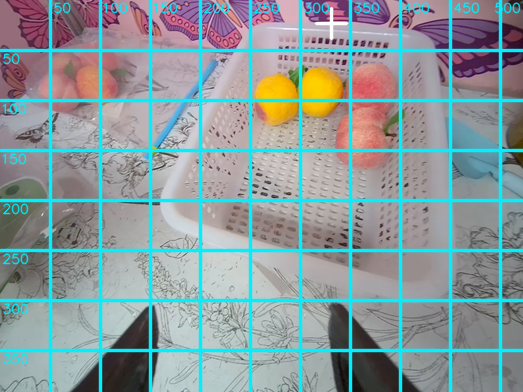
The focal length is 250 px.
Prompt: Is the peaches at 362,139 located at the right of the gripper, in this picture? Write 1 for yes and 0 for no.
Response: 1

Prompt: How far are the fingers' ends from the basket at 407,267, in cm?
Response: 20.2

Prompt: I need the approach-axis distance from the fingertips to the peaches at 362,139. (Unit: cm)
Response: 24.2

